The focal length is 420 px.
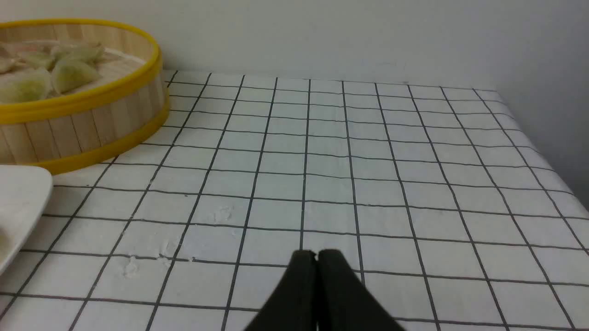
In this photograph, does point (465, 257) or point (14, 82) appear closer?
point (465, 257)

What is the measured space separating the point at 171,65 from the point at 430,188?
0.409 metres

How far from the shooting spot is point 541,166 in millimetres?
450

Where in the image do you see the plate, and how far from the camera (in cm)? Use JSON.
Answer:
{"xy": [23, 197], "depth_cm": 33.6}

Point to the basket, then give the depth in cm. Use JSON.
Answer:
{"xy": [87, 123], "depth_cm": 38.2}

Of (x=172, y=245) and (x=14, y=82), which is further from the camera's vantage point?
(x=14, y=82)

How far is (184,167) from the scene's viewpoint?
0.413 m

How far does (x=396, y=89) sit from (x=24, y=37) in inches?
19.23

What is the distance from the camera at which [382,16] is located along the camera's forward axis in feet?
1.814

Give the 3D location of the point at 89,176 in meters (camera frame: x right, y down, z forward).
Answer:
(-0.200, 0.003, 0.392)

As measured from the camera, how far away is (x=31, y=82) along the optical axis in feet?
1.482

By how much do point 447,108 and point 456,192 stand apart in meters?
0.191

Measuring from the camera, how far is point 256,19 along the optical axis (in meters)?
0.556

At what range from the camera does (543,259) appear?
13.17 inches

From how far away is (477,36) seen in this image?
1.858 ft

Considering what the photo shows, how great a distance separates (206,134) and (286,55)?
19.2cm

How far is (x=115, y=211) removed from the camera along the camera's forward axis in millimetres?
354

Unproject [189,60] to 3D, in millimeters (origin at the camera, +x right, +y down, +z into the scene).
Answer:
(-163, -161, 598)
